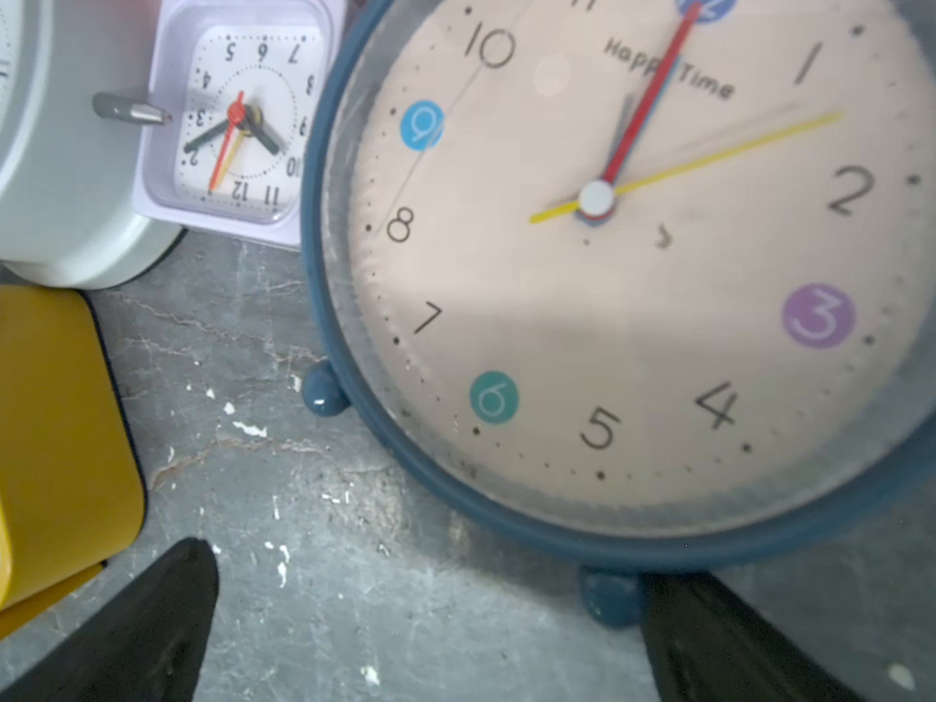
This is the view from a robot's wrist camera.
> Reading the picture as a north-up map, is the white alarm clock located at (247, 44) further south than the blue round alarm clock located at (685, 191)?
no
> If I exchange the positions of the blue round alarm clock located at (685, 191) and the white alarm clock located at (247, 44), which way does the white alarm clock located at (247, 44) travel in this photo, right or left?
right
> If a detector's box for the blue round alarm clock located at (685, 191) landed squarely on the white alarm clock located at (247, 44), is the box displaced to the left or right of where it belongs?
left
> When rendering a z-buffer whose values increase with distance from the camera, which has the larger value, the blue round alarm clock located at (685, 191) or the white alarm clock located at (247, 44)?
the white alarm clock
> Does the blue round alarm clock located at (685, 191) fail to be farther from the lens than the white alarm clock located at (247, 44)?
yes
